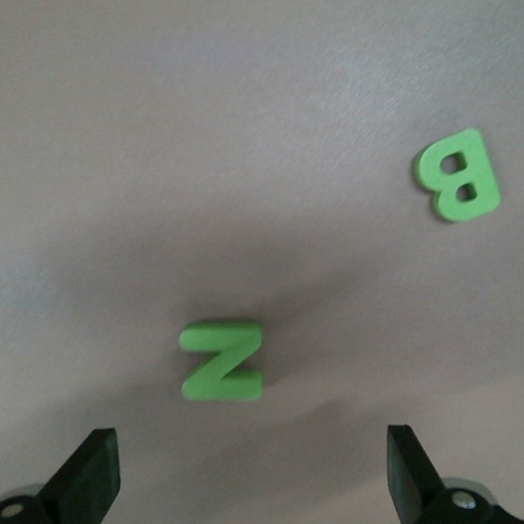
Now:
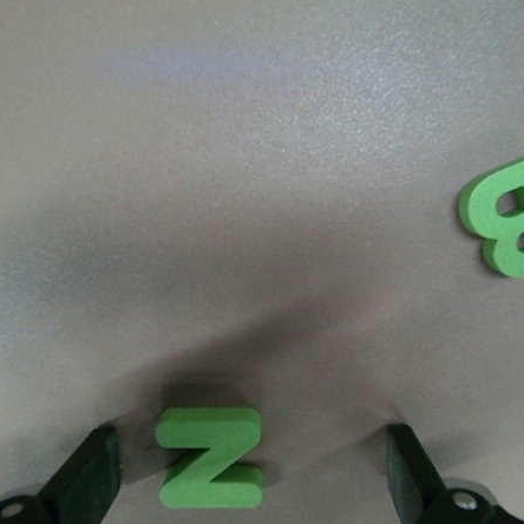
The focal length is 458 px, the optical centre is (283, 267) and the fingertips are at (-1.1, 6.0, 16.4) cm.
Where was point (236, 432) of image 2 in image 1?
[242, 338]
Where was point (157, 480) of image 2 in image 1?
[179, 378]
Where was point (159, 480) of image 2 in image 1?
[181, 378]
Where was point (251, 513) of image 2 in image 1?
[253, 405]
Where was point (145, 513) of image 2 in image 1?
[169, 407]
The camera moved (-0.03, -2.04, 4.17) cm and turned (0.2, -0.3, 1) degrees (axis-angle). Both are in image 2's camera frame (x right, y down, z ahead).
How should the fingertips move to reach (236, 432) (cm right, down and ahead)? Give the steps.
Same point in image 1: (242, 338)
Lens distortion: small
Without the rotation = (242, 338) rotated by (-0.2, 0.3, -1) degrees = (246, 340)
Parallax in y = 340 - 432 = -92 px
Pixels from centre = 340 - 267 = 73 px
Depth = (focal length · move down - pixels from centre · move ahead) / parallax = (458 · (-2.04) - 73 · 4.17) / (-92) = (-934.32 - 304.41) / (-92) = -1238.73 / (-92) = 13.5 cm
Right of the camera = (x - centre x) · depth / focal length = (236 - 283) · 13.5 / 458 = -1.4 cm
Down from the camera = (y - centre y) · depth / focal length = (432 - 267) · 13.5 / 458 = 4.9 cm
Offset = (right, down, depth) - fingertips = (-1.4, 4.9, 13.5) - (-1.1, 6.0, 16.4) = (-0.3, -1.1, -2.9) cm
If I closed now, would that point be between the fingertips? maybe
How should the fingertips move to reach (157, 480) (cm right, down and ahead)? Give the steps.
Same point in image 1: (179, 378)
Lens distortion: small
Without the rotation = (179, 378) rotated by (-0.2, 0.3, -1) degrees = (183, 381)
Parallax in y = 381 - 480 = -99 px
Pixels from centre = 381 - 267 = 114 px
Depth = (focal length · move down - pixels from centre · move ahead) / parallax = (458 · (-2.04) - 114 · 4.17) / (-99) = (-934.32 - 475.38) / (-99) = -1409.7 / (-99) = 14.2 cm
Right of the camera = (x - centre x) · depth / focal length = (157 - 283) · 14.2 / 458 = -3.9 cm
Down from the camera = (y - centre y) · depth / focal length = (480 - 267) · 14.2 / 458 = 6.6 cm
Offset = (right, down, depth) - fingertips = (-3.9, 6.6, 14.2) - (-1.1, 6.0, 16.4) = (-2.8, 0.6, -2.2) cm
If I closed now, would that point be between the fingertips? maybe
